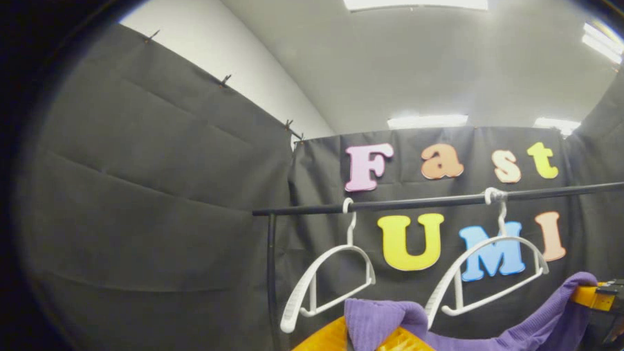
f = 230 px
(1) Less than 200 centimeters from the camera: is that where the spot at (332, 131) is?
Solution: No
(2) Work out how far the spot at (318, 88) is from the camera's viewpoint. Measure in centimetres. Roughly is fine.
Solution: 269 centimeters
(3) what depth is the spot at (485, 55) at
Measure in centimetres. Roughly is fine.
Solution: 142 centimeters
